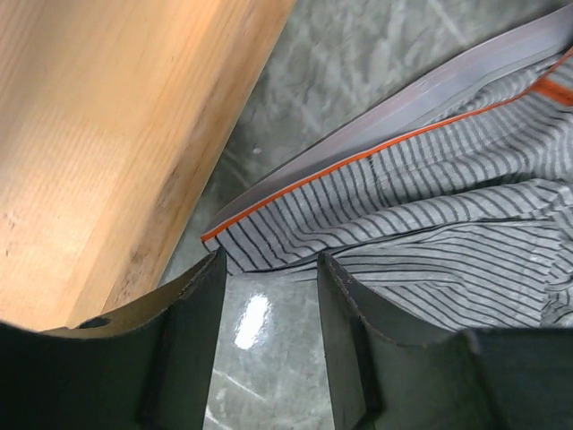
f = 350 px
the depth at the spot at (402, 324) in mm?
75
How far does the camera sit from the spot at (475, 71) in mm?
223
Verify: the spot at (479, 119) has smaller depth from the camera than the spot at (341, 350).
nope
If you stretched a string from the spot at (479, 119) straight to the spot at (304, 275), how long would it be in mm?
146
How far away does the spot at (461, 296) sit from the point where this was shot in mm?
231
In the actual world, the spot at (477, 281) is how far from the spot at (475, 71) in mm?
137
